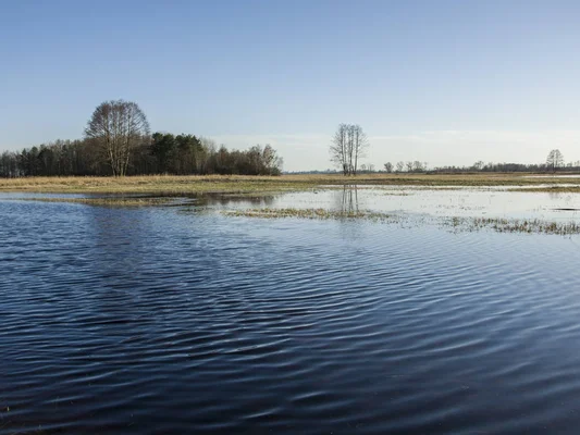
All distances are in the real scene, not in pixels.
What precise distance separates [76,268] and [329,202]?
3064 cm

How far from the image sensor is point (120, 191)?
194 feet

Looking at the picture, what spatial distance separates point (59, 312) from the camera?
32.7 ft

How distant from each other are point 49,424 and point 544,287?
11921mm

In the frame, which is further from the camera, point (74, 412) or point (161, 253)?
point (161, 253)

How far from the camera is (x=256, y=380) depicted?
22.3 feet

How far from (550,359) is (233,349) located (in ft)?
16.7

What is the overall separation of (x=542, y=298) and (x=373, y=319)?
4781mm

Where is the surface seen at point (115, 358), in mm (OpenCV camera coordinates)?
(-2707, 2191, 7498)

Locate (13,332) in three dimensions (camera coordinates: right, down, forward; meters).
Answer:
(-4.99, 2.07, 8.67)

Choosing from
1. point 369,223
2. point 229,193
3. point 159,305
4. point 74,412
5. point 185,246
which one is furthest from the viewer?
point 229,193

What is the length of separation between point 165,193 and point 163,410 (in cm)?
5453

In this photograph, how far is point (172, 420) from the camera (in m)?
5.63

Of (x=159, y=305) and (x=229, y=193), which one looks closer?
(x=159, y=305)

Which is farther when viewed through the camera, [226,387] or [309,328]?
[309,328]

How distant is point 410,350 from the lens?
8129 mm

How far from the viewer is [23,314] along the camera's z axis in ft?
32.0

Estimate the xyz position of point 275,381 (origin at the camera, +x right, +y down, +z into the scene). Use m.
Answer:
(-0.20, 2.29, 6.77)

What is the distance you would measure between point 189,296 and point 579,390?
7.90 meters

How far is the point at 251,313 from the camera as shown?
1003cm

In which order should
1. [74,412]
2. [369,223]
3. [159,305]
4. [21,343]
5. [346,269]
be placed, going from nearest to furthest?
[74,412] < [21,343] < [159,305] < [346,269] < [369,223]

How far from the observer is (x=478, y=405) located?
20.4ft

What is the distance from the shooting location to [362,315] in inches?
393
